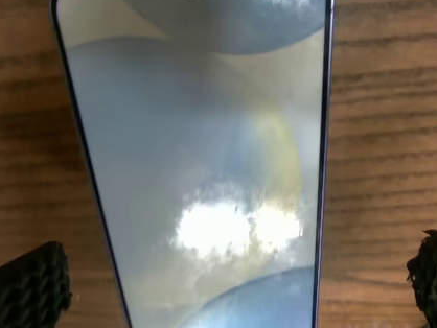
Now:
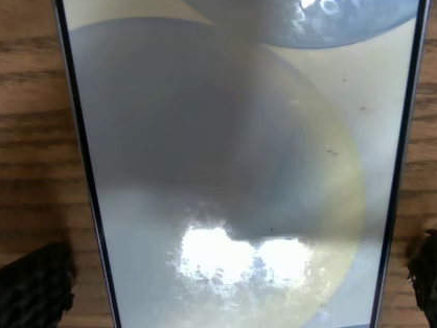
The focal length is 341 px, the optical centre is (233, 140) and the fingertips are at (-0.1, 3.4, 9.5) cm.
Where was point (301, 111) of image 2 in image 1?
[244, 104]
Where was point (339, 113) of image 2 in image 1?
[275, 101]
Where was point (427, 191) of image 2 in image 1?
[355, 160]
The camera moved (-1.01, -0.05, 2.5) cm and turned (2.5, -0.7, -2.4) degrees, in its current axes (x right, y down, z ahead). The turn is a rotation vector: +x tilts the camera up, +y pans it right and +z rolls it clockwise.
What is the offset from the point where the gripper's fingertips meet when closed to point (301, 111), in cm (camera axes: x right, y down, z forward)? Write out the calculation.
Match in image 1: (244, 104)
Lens distortion: small
Without the rotation = (244, 104) rotated by (-2.5, 0.7, 2.4) degrees = (249, 120)
Shift in x = 249 - 301 = -52 px
Pixels from centre = 249 - 233 = 16 px
Depth = (focal length * move right - pixels from centre * move ahead) / shift = (341 * (-1.01) - 16 * 2.5) / (-52) = (-344.41 - 40) / (-52) = -384.41 / (-52) = 7.4 cm
Right of the camera = (x - centre x) * depth / focal length = (301 - 233) * 7.4 / 341 = 1.5 cm
Down from the camera = (y - centre y) * depth / focal length = (111 - 140) * 7.4 / 341 = -0.6 cm
Offset = (right, down, depth) - fingertips = (1.5, -0.6, 7.4) - (-0.1, 3.4, 9.5) = (1.6, -4.0, -2.1) cm
Between the fingers? no
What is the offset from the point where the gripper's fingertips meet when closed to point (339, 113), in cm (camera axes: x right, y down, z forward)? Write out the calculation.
Match in image 1: (275, 101)
Lens distortion: small
Without the rotation = (275, 101) rotated by (-2.5, 0.7, 2.4) degrees = (280, 118)
Shift in x = 280 - 339 = -59 px
Pixels from centre = 280 - 233 = 47 px
Depth = (focal length * move right - pixels from centre * move ahead) / shift = (341 * (-1.01) - 47 * 2.5) / (-59) = (-344.41 - 117.5) / (-59) = -461.91 / (-59) = 7.8 cm
Right of the camera = (x - centre x) * depth / focal length = (339 - 233) * 7.8 / 341 = 2.4 cm
Down from the camera = (y - centre y) * depth / focal length = (113 - 140) * 7.8 / 341 = -0.6 cm
Offset = (right, down, depth) - fingertips = (2.4, -0.6, 7.8) - (-0.1, 3.4, 9.5) = (2.5, -4.0, -1.7) cm
Between the fingers? no
